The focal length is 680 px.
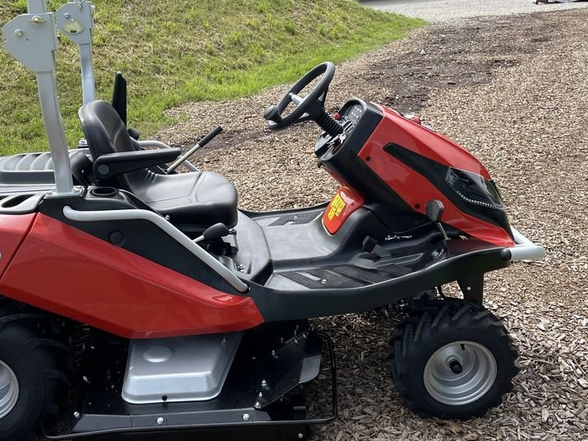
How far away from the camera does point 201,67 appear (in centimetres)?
1045

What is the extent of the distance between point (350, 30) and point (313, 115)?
13051 mm

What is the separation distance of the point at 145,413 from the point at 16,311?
0.61 meters

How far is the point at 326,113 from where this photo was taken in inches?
114

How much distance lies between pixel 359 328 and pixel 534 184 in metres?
2.72

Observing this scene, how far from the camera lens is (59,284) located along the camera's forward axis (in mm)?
2325

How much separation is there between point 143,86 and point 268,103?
5.99 ft

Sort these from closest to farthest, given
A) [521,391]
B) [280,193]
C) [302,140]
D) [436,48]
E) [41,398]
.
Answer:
1. [41,398]
2. [521,391]
3. [280,193]
4. [302,140]
5. [436,48]

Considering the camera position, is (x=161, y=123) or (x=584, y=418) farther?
(x=161, y=123)

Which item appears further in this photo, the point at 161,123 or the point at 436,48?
the point at 436,48

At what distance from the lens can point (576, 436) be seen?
2.70m

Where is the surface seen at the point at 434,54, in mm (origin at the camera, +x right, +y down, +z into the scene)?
(2415, -2893, 11929)

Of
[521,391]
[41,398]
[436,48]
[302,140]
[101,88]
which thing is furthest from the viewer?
[436,48]

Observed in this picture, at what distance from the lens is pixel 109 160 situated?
93.5 inches

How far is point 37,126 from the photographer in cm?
740

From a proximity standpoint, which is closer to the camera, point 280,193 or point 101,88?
point 280,193

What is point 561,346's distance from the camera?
3.25 meters

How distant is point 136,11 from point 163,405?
10.3m

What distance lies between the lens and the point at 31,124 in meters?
7.44

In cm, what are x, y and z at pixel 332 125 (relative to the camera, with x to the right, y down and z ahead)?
(16, -40, 286)

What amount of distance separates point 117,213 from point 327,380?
1.23 meters

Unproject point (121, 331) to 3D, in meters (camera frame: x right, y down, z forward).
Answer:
(-0.63, 0.41, 2.45)

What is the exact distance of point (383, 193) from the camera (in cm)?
280
